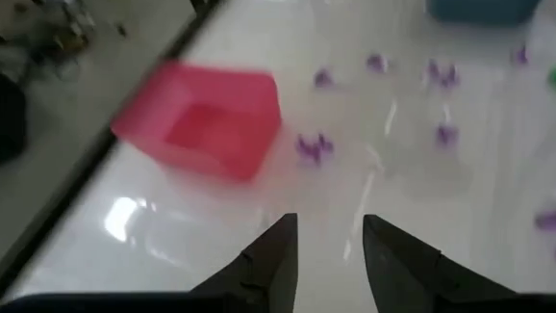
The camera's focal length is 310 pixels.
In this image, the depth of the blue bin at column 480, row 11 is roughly 40.7 cm.
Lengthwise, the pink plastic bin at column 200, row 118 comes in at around 19.4 cm.
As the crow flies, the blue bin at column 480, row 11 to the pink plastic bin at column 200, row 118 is 40.8 cm.
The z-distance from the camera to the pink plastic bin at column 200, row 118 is 44.9 cm.
